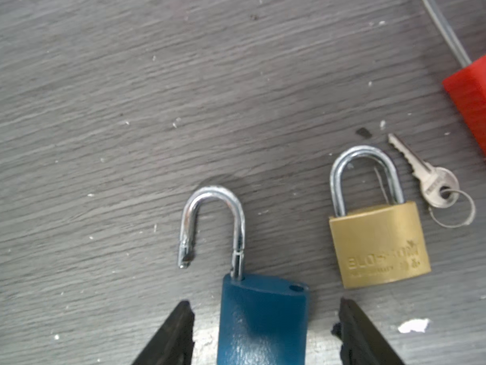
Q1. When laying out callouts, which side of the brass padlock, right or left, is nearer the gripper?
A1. left

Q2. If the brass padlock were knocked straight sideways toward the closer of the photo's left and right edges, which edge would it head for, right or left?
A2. right

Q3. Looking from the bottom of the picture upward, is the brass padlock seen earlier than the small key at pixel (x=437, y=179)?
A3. yes

